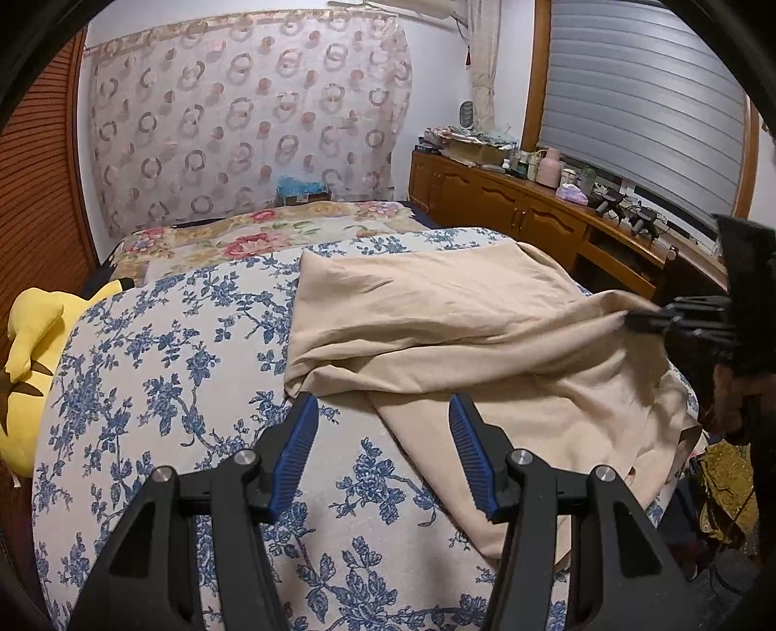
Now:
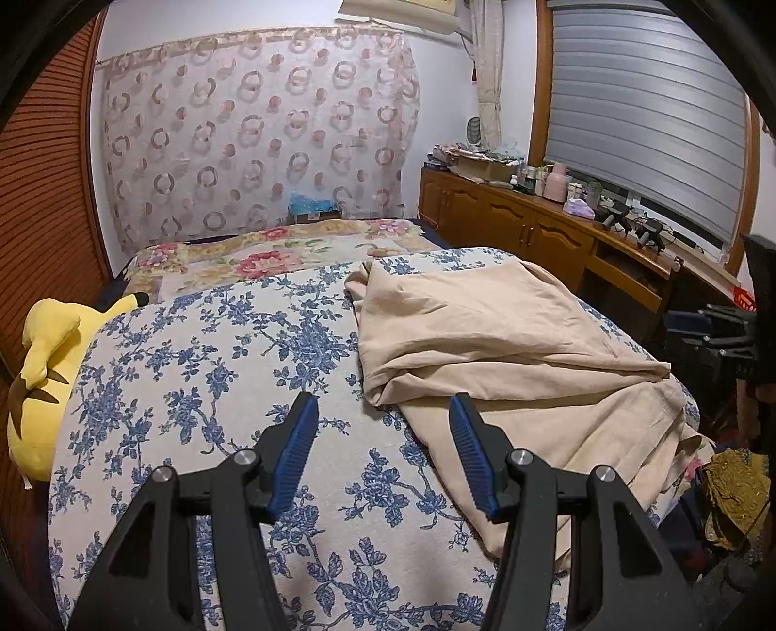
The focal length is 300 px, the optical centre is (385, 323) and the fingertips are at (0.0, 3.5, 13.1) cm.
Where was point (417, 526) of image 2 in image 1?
[415, 523]
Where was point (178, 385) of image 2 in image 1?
[157, 372]
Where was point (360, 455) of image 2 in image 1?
[351, 445]
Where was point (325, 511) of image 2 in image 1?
[314, 508]
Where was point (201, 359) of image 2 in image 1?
[181, 343]
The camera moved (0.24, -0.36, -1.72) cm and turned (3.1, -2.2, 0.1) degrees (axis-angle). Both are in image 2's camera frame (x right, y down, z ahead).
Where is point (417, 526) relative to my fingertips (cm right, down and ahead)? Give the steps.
Same point in image 1: (415, 523)
Lens distortion: too large to triangulate
Estimated depth ≈ 14.8 cm
Right of the camera ≈ 1.9 cm
Down from the camera ≈ 12.1 cm
Offset = (right, down, depth) − fingertips = (1.9, 12.1, 14.8) − (0.0, 3.5, 13.1) = (1.9, 8.6, 1.7) cm
Would the fingertips close on that exact spot? no
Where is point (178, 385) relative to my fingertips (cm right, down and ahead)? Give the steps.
Same point in image 1: (157, 372)
Lens distortion: too large to triangulate
Estimated depth ≈ 21.5 cm
Right of the camera ≈ -18.4 cm
Down from the camera ≈ 5.5 cm
Offset = (right, down, depth) − fingertips = (-18.4, 5.5, 21.5) − (0.0, 3.5, 13.1) = (-18.4, 2.0, 8.4) cm
Would the fingertips close on that exact spot? no
